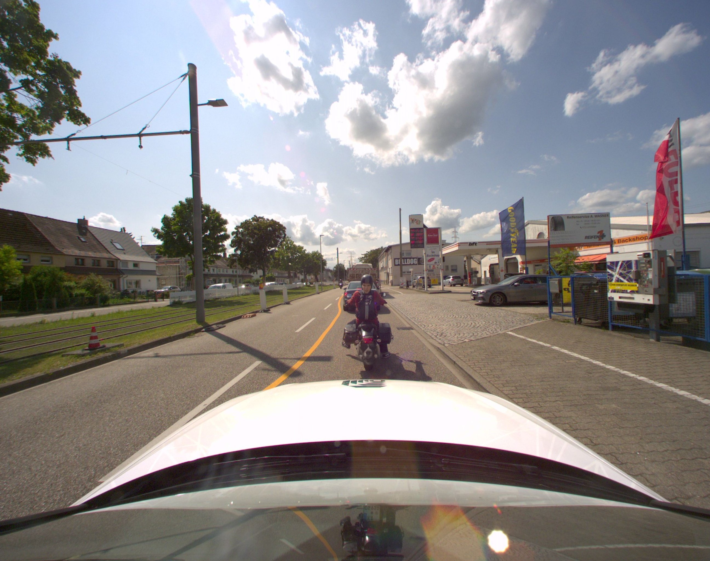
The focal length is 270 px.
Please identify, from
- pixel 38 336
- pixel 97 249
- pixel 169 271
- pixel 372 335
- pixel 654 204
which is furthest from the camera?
pixel 169 271

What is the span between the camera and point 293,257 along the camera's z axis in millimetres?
62124

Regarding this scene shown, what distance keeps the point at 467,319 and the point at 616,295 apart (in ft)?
12.5

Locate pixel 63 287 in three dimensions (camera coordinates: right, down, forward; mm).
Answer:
(-23303, 674, 20856)

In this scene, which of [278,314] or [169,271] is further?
[169,271]

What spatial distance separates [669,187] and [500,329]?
7.23 metres

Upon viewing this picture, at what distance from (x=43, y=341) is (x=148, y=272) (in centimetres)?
4020

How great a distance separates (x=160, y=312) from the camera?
641 inches

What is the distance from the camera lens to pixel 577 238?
8.24 m

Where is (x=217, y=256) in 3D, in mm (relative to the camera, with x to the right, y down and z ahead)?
(-14714, -2276, 27478)

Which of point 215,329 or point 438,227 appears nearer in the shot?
point 215,329

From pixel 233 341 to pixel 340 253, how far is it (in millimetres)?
63652

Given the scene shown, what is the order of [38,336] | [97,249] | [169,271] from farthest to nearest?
[169,271] → [97,249] → [38,336]

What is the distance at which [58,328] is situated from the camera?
433 inches

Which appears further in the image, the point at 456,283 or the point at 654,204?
the point at 456,283

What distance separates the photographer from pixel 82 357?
5798mm

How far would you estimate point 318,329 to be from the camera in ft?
27.1

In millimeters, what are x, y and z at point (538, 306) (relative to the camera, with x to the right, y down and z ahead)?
(7869, 1183, 11685)

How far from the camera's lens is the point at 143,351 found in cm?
656

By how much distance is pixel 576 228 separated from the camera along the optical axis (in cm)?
824

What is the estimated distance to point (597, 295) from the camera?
21.7ft

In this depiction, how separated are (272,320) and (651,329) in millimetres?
11717

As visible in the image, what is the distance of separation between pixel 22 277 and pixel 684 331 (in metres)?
38.8
